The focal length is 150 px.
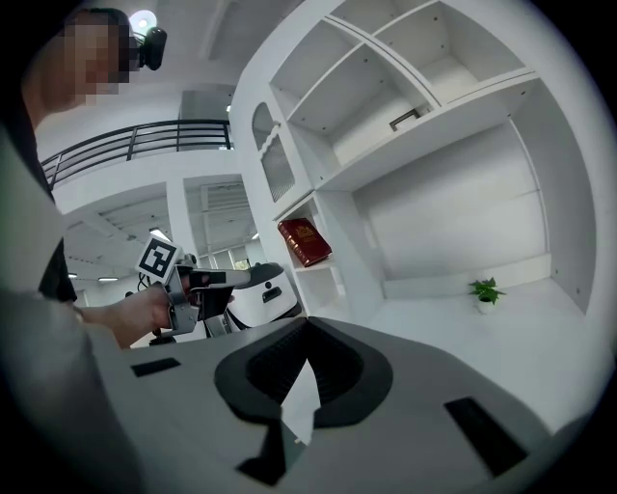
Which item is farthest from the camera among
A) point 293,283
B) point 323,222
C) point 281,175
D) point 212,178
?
point 212,178

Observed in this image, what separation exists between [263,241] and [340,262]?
4.582 ft

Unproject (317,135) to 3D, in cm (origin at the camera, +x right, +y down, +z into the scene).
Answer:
(4.3, -50.1, 56.9)

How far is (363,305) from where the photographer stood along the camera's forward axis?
49.3 cm

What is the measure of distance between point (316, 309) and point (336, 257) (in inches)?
14.66

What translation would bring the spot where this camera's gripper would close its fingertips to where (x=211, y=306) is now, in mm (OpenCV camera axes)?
(-171, 58, 123)

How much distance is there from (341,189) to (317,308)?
1.846 ft

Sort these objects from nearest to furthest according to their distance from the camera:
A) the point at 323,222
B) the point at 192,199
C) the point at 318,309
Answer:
1. the point at 323,222
2. the point at 318,309
3. the point at 192,199

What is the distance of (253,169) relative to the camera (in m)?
1.45

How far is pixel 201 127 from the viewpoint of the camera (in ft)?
5.73

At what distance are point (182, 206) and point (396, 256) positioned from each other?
2.03 meters

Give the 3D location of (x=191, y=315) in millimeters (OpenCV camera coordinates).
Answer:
(-187, 112, 183)

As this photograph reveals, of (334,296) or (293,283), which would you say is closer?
(334,296)

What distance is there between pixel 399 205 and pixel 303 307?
105.6 centimetres

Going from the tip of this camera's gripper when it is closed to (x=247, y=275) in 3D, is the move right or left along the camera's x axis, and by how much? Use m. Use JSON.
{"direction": "left", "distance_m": 0.097}

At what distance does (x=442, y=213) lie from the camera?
40.4cm

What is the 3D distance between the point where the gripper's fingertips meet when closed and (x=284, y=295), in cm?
107.5

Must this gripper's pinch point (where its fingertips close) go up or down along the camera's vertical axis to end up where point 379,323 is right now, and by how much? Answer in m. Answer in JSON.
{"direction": "down", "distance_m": 0.223}

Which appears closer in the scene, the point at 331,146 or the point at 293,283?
the point at 331,146

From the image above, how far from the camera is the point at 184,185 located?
1.51 m

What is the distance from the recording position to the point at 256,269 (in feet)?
3.44

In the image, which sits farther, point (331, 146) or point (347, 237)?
point (331, 146)

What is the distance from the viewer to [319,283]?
2.433 ft

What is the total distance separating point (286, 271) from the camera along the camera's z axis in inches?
54.38

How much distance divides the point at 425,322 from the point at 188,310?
601mm

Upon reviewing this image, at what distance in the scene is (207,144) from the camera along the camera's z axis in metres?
1.82

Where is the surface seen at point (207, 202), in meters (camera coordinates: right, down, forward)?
(-1.830, -0.800, 2.298)
